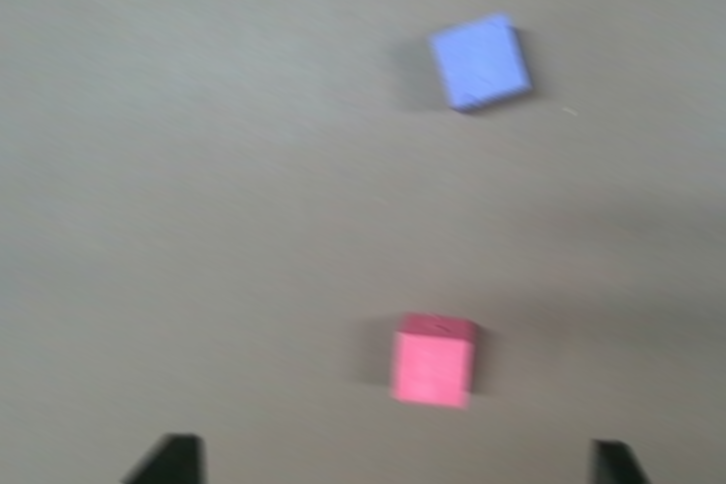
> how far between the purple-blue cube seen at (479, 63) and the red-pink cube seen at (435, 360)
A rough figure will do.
0.24 m
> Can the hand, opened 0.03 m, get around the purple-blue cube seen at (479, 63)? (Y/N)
N
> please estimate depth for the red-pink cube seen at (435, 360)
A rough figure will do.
0.55 m
